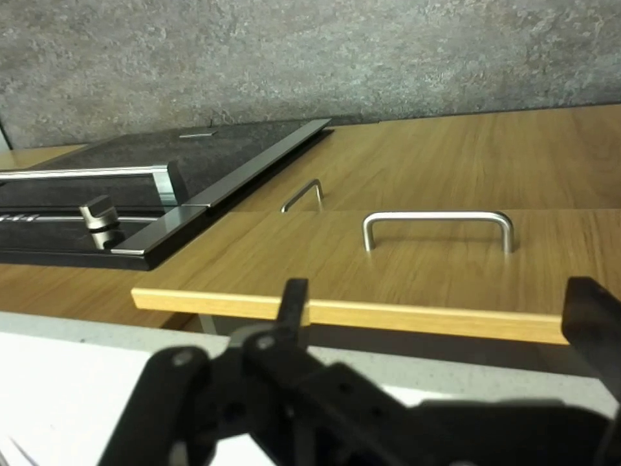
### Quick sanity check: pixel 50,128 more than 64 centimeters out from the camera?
yes

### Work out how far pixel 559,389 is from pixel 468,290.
Around 8.8 centimeters, point to point.

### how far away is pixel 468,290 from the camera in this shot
Looks like 31.7 centimeters.

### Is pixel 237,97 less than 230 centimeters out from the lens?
yes

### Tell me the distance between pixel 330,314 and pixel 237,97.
Roughly 95.7 centimeters.

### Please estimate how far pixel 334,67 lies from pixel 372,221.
74.7 centimeters or so.

